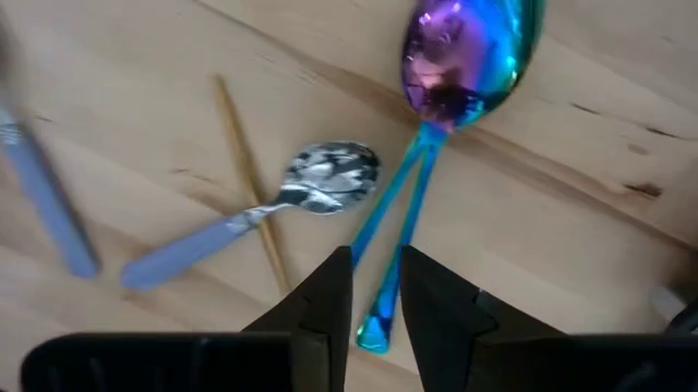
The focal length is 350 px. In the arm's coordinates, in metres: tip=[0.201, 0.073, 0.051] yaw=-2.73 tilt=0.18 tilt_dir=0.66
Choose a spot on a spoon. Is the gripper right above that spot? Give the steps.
Spoon: pixel (331, 179)
Where the gripper would land: (390, 182)
Gap right in the picture ≈ -0.028 m
Gap up in the picture ≈ 0.003 m
Picture right, in the arm's axes = (cos(yaw), sin(yaw)) = (cos(-2.73), sin(-2.73)) = (-0.916, -0.400)
Picture up, in the arm's axes = (-sin(yaw), cos(yaw)) = (0.400, -0.916)
Move = gap right × picture right + gap up × picture up = -0.028 × (-0.916, -0.400) + 0.003 × (0.400, -0.916) = (0.027, 0.008) m
Goal = tip + move = (0.201, 0.073) + (0.027, 0.008) = (0.228, 0.081) m
Distance to move = √(0.027² + 0.008²) = 0.028 m
Lined up (within 0.02 m)? 0.028 ≥ 0.02, so no
